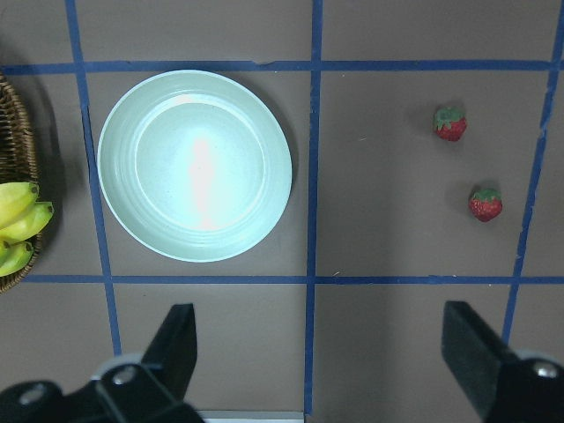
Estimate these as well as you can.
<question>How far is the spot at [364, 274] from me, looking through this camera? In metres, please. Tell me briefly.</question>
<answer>0.481 meters or so.</answer>
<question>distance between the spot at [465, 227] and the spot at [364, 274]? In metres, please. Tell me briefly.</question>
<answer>Roughly 0.125 meters.</answer>
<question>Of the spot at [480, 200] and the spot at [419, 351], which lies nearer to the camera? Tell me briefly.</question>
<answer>The spot at [480, 200], by the look of it.</answer>
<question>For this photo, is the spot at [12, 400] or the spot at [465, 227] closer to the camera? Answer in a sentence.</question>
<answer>Pretty sure it's the spot at [12, 400].</answer>
